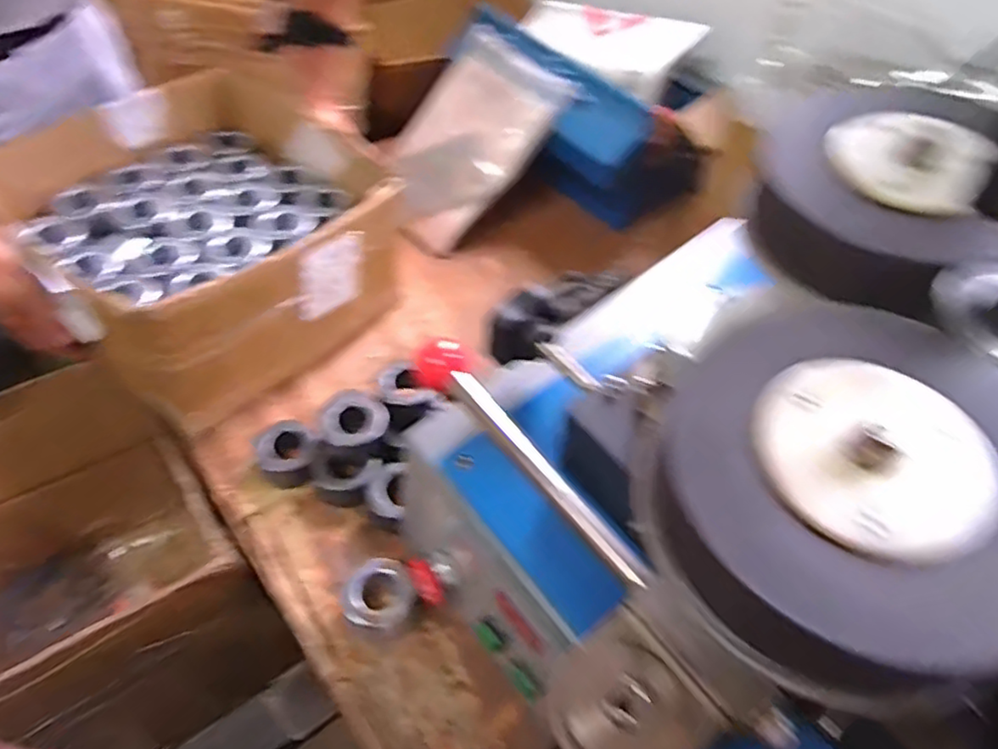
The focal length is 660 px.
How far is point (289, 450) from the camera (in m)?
0.64
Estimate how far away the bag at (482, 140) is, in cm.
92.7
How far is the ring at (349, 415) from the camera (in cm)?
64.8
